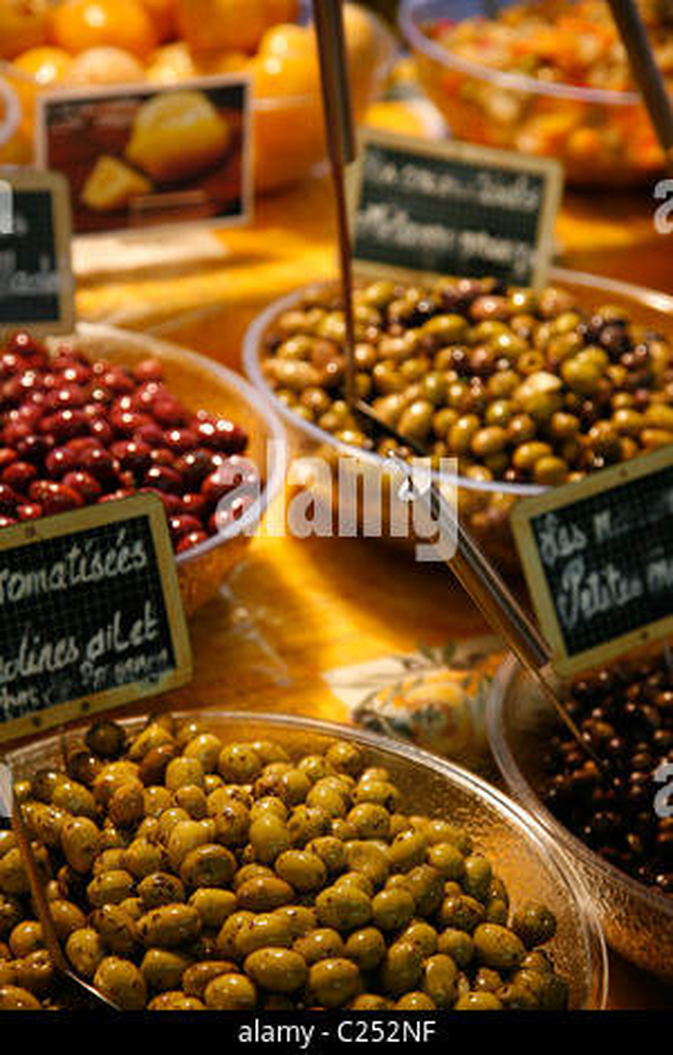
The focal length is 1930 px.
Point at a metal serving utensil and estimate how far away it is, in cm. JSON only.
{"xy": [485, 589], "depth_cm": 91.7}
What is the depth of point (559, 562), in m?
0.998
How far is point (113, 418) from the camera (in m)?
1.150
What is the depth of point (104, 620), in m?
0.950
